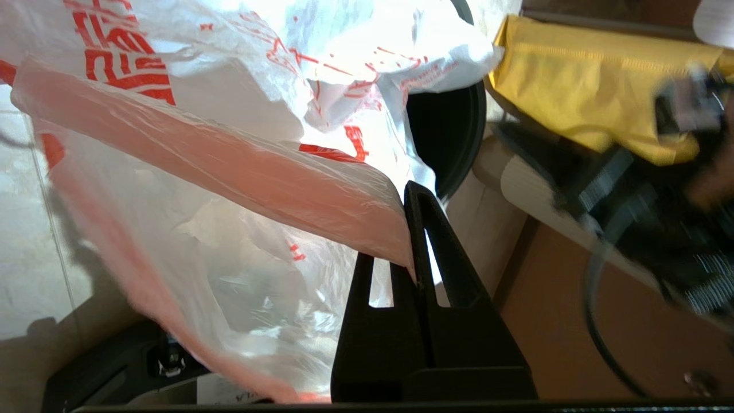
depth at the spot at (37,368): 60.8 centimeters.
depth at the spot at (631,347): 94.6 centimeters.
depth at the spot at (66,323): 60.0 centimeters.
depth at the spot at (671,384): 86.8 centimeters.
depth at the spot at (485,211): 106.8 centimeters.
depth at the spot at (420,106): 51.7 centimeters.
